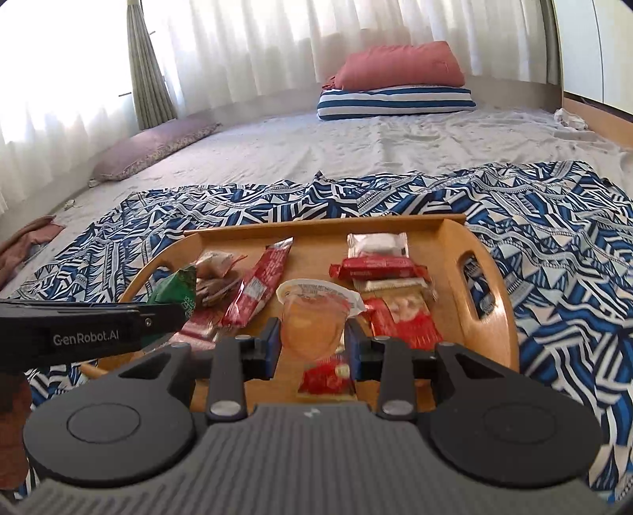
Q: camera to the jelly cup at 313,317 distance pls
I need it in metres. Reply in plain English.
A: Looks like 0.138 meters.
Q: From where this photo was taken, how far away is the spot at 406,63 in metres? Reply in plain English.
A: The camera is 0.963 meters from the spot at 406,63.
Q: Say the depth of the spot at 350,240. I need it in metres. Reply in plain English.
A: 0.319 meters.
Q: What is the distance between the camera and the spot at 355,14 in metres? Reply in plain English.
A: About 1.106 meters.
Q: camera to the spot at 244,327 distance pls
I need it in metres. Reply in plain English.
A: The camera is 0.253 meters from the spot at 244,327.
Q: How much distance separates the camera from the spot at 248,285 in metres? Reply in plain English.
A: The depth is 0.266 meters.
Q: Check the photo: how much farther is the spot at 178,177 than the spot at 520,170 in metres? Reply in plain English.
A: That's about 0.337 meters.
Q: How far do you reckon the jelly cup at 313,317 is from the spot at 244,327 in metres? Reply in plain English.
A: Just about 0.135 meters.
